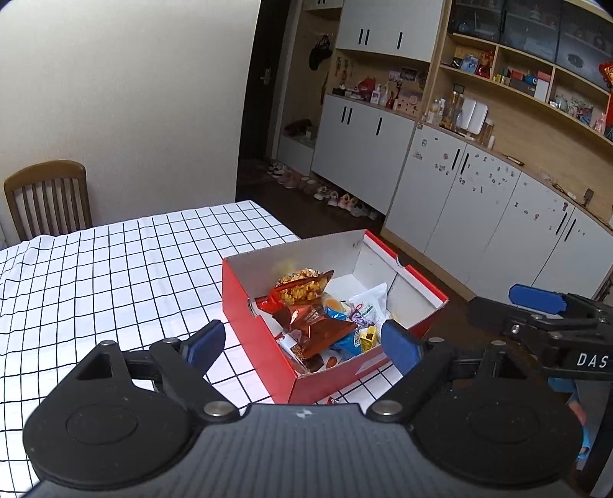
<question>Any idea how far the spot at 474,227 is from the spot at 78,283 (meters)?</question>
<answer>~1.90 m</answer>
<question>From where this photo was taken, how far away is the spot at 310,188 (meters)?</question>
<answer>~2.62 m</answer>
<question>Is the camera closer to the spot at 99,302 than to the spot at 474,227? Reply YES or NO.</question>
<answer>YES</answer>
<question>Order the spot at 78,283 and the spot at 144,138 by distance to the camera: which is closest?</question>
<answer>the spot at 78,283</answer>
